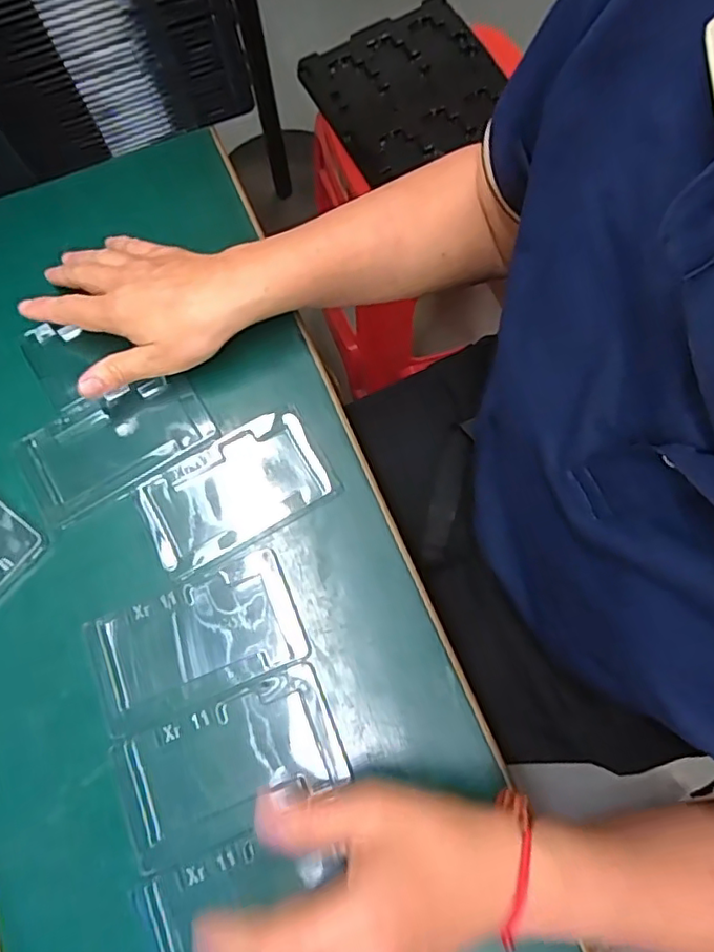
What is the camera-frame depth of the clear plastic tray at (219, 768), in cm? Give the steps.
Edges: (126, 814), (333, 720)
Real size parallel to the image plane ≈ 13.3 cm
Apparent size = √((333 - 126)² + (814 - 720)²) = 227 px
Focal length ≈ 620 px
Depth = focal length × real size / apparent size = 620 × 13.3 / 227 = 36.3 cm
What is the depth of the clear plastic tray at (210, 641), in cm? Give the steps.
Edges: (100, 683), (293, 599)
Real size parallel to the image plane ≈ 13.1 cm
Apparent size = √((293 - 100)² + (683 - 599)²) = 210 px
Depth = focal length × real size / apparent size = 620 × 13.1 / 210 = 38.7 cm
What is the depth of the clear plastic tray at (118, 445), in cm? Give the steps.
Edges: (32, 486), (195, 392)
Real size parallel to the image plane ≈ 13.1 cm
Apparent size = √((195 - 32)² + (486 - 392)²) = 188 px
Depth = focal length × real size / apparent size = 620 × 13.1 / 188 = 43.2 cm
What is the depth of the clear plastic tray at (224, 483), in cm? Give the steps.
Edges: (153, 542), (314, 450)
Real size parallel to the image plane ≈ 12.4 cm
Apparent size = √((314 - 153)² + (542 - 450)²) = 185 px
Depth = focal length × real size / apparent size = 620 × 12.4 / 185 = 41.6 cm
